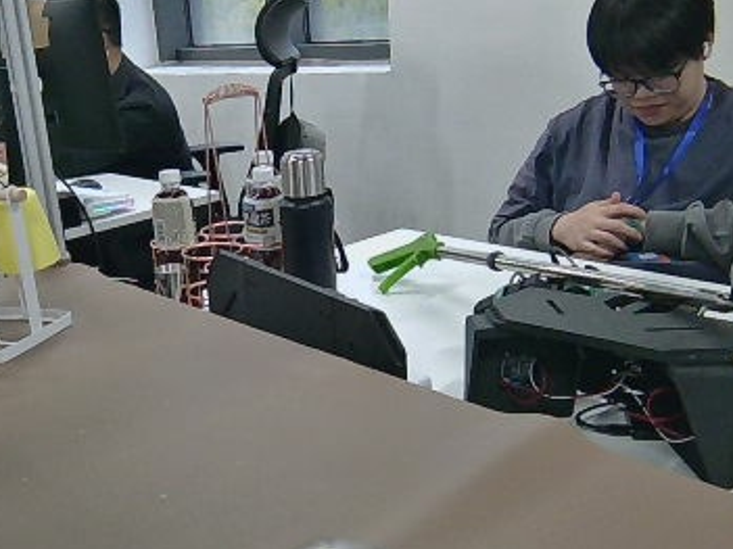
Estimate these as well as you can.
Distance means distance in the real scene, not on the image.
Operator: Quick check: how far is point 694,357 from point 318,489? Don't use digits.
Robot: fourteen inches
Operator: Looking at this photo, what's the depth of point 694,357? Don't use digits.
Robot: thirty-four inches
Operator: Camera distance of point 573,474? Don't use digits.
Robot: twenty-eight inches
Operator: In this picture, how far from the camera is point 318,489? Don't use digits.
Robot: twenty-eight inches
